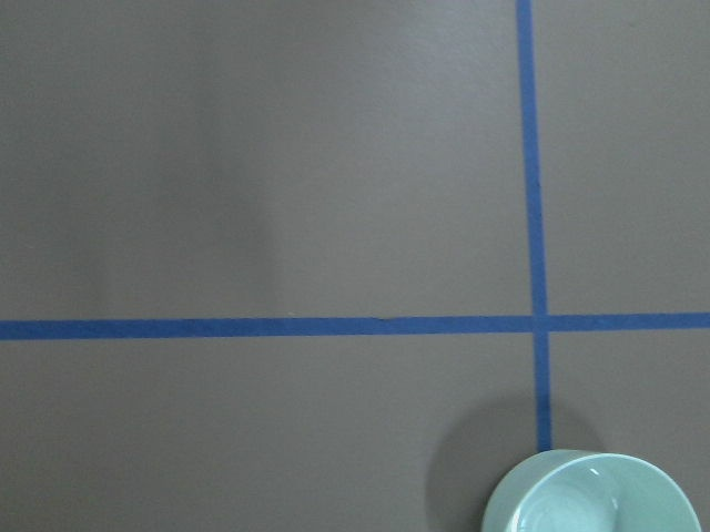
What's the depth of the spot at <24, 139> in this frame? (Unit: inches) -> About 10.4 in.
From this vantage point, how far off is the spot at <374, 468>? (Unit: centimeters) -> Approximately 29.1 cm.
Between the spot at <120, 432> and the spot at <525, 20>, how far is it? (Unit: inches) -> Estimated: 13.0 in.
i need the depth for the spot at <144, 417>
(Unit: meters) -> About 0.272 m.
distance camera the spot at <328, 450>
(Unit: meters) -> Looks like 0.287 m.
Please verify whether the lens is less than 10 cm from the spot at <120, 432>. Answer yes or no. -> no
